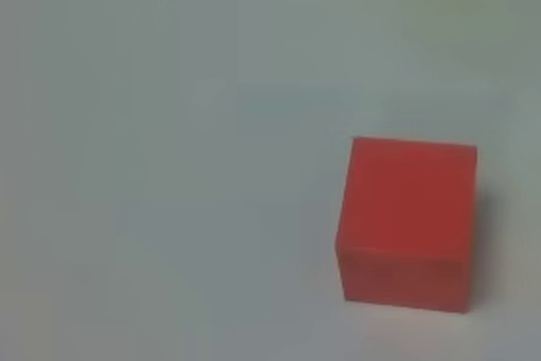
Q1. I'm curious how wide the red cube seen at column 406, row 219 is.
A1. Just about 4.1 centimetres.

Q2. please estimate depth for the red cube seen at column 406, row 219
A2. Roughly 35.7 centimetres.

